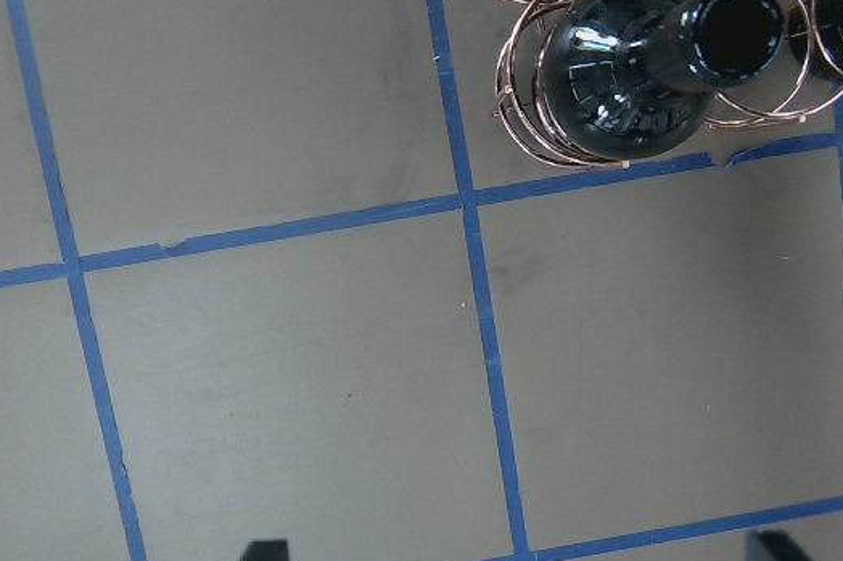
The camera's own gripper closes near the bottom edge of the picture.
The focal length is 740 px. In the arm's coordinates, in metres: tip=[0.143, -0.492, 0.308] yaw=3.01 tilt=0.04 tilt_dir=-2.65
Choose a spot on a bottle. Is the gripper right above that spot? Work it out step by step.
Bottle: pixel (637, 58)
Where the gripper would land: (464, 333)
Offset right in the image ≈ 0.058 m
Offset up in the image ≈ 0.128 m
Image right, in the arm's axes = (cos(yaw), sin(yaw)) = (cos(3.01), sin(3.01)) = (-0.991, 0.131)
Image up, in the arm's axes = (-sin(yaw), cos(yaw)) = (-0.131, -0.991)
Move = offset right × image right + offset up × image up = 0.058 × (-0.991, 0.131) + 0.128 × (-0.131, -0.991) = (-0.074, -0.119) m
Goal = tip + move = (0.143, -0.492) + (-0.074, -0.119) = (0.069, -0.611) m
Distance to move = √((-0.074)² + (-0.119)²) = 0.140 m
Lined up (within 0.02 m)? 0.140 ≥ 0.02, so no
